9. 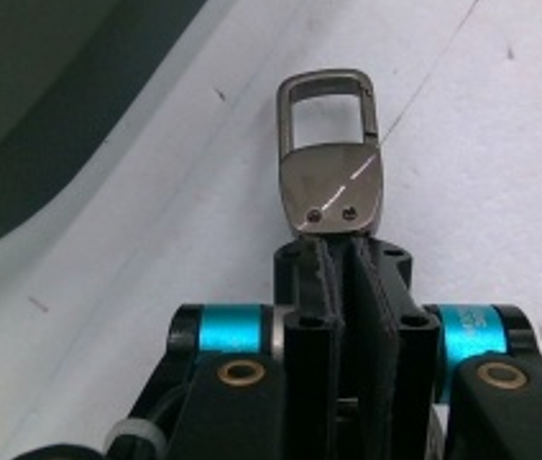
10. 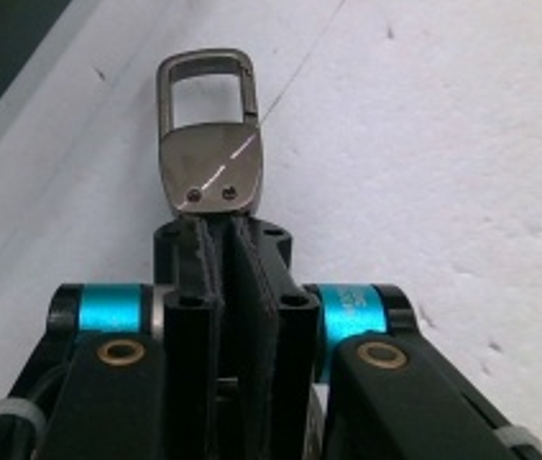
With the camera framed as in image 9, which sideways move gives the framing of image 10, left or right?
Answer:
Right.
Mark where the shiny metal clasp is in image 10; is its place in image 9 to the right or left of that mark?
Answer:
Right.
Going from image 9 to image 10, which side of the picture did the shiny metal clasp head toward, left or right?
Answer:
Left.
